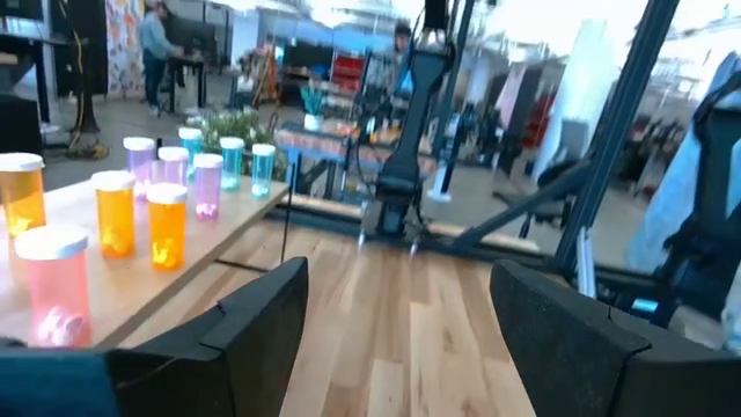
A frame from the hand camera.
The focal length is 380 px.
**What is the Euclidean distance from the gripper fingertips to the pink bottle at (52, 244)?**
My estimate: 7.0 in.

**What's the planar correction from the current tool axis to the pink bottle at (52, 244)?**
Go 6.5 in to the left and 0.8 in down.

